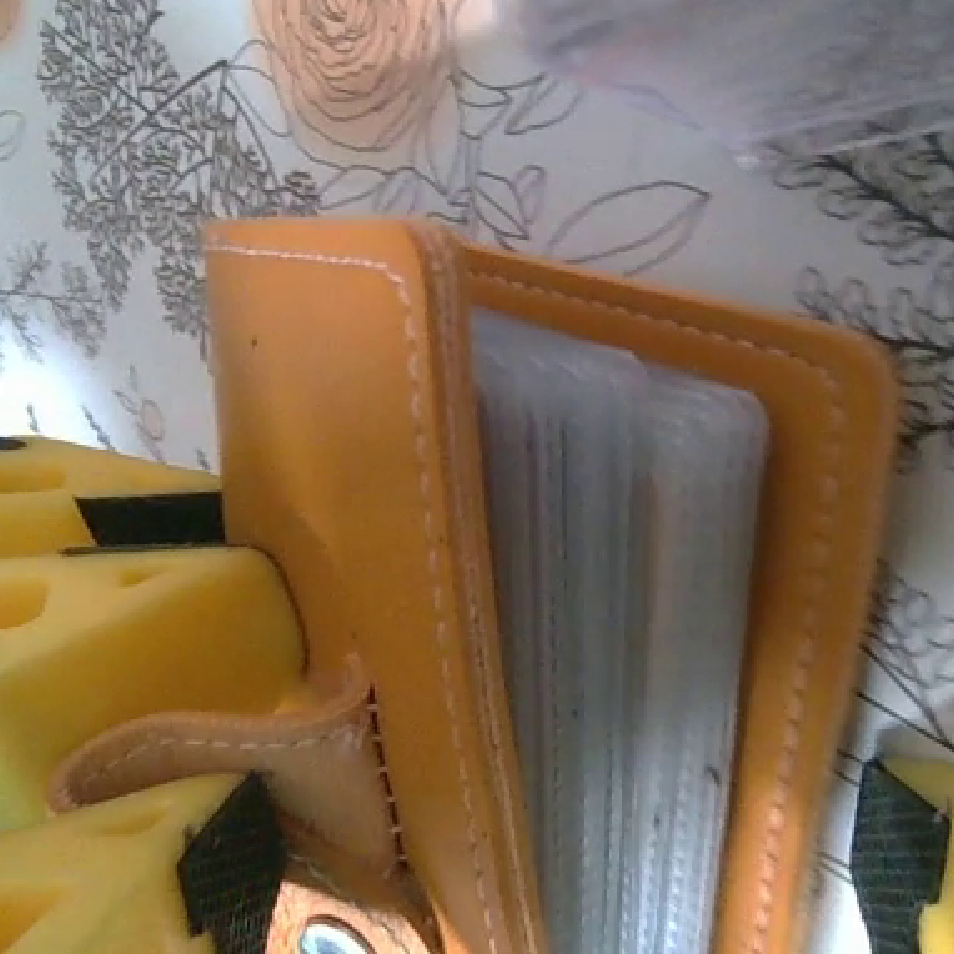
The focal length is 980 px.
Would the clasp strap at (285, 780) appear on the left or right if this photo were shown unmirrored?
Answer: left
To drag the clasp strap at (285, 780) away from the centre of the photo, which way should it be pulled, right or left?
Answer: left
